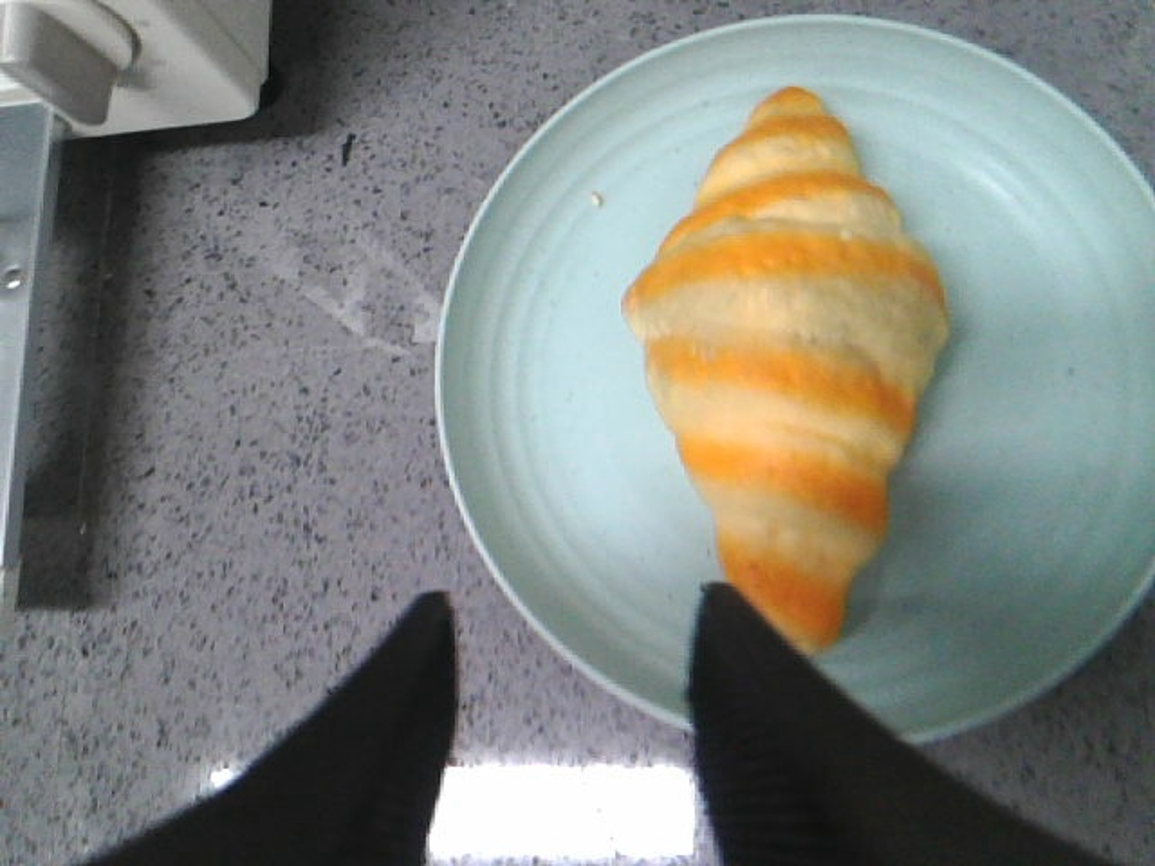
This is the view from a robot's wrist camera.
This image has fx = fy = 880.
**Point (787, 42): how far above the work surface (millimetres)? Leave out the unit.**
22

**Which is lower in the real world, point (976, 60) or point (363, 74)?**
point (363, 74)

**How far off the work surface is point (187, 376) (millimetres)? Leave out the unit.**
0

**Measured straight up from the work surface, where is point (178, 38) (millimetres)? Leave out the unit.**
70

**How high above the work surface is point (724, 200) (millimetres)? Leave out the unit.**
39

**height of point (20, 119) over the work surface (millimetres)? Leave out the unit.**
40

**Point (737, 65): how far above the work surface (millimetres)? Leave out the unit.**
17

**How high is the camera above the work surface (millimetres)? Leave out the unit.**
259

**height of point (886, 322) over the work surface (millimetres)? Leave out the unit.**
42

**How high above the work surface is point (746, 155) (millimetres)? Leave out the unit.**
36

